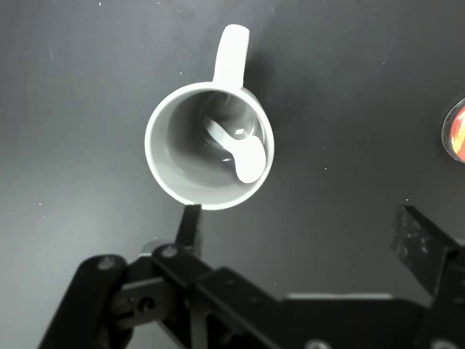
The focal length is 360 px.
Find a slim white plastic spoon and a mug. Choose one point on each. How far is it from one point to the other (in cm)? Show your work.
Slim white plastic spoon: pixel (247, 150), depth ≈ 24.3 cm
Mug: pixel (195, 177), depth ≈ 27.8 cm
Offset in the image plane ≈ 4.3 cm
Depth offset = 27.8 − 24.3 = 3.5 cm
Straight-line distance = √(offset in the image plane² + depth offset²) = √(4.3² + 3.5²) = 5.5 cm
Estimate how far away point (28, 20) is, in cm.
34.1
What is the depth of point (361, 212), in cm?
37.2
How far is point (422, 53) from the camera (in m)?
0.320
